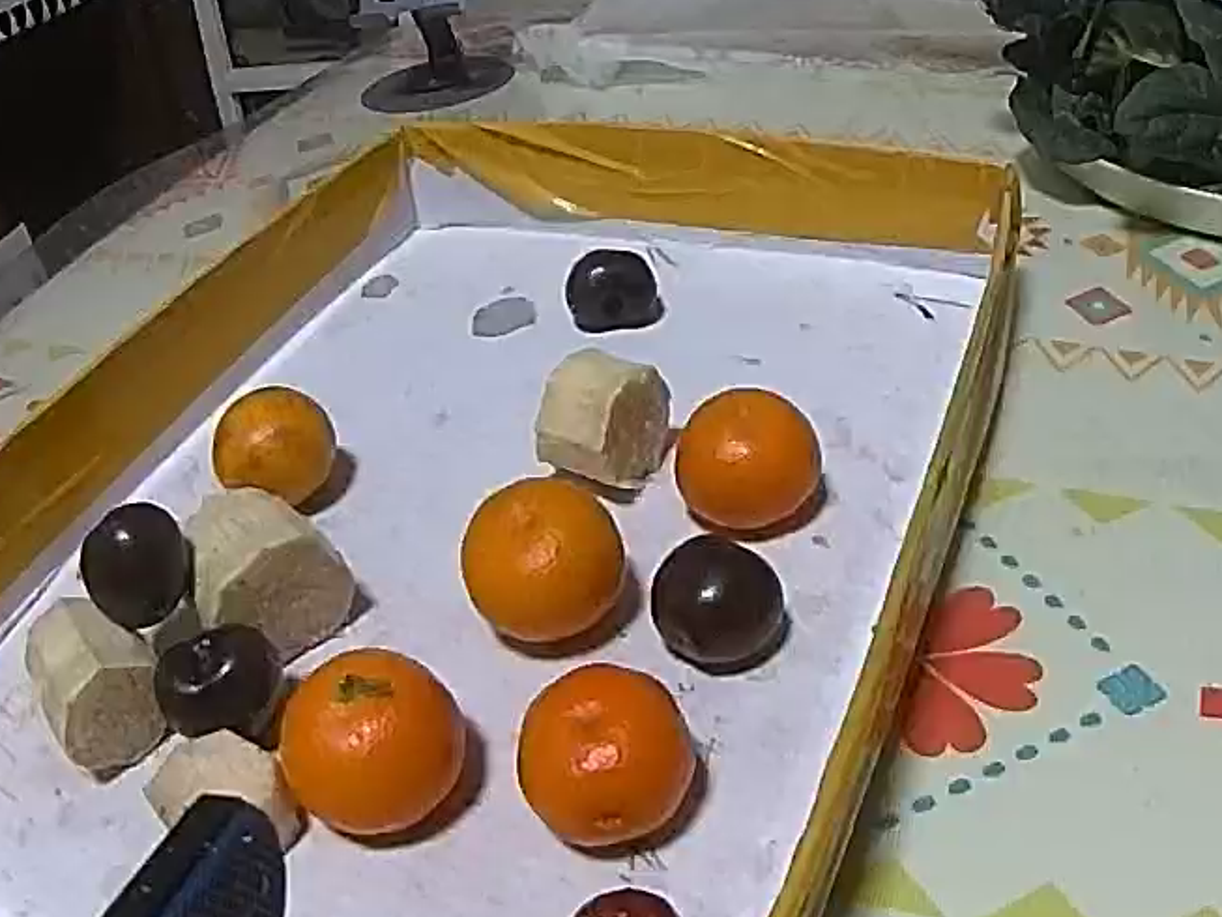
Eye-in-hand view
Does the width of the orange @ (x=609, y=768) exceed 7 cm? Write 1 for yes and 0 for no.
0

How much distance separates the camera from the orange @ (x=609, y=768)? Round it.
Approximately 20 cm.

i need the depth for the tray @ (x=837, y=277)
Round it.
Approximately 37 cm.

